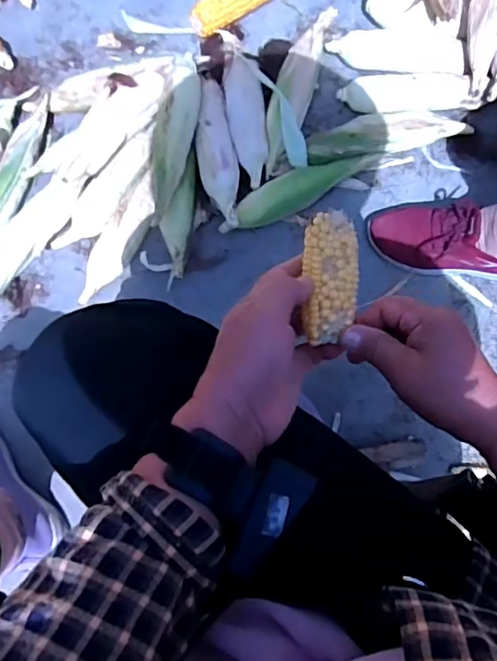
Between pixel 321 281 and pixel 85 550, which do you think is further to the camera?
pixel 321 281

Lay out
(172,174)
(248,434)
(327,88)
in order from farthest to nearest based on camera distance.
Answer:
(327,88), (172,174), (248,434)

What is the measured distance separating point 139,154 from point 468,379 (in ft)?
1.982

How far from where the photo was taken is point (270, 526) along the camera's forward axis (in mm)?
334

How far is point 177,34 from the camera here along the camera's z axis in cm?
86.1

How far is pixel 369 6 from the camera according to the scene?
0.797 meters

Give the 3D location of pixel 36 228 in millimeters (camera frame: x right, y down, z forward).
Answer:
(-294, -146, 823)

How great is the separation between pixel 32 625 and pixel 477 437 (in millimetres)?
271

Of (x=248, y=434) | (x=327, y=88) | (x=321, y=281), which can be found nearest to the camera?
(x=248, y=434)

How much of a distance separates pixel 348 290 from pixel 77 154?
526mm

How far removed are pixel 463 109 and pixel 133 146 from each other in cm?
47.2

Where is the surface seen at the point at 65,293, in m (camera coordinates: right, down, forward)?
(-0.261, -0.055, 0.843)

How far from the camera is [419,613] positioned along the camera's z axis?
9.74 inches

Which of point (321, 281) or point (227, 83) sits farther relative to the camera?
point (227, 83)

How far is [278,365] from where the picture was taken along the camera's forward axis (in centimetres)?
36.2

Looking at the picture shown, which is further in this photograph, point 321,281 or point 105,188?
point 105,188

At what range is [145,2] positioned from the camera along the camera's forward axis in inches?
34.36

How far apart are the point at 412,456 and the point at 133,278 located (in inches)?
18.29

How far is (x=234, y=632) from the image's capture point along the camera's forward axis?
34.3 centimetres

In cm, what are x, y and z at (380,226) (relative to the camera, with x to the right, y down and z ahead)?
(18.5, -14.6, 76.0)

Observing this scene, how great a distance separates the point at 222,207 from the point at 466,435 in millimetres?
510

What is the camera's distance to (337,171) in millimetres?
770

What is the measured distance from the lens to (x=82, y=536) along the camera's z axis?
1.018ft
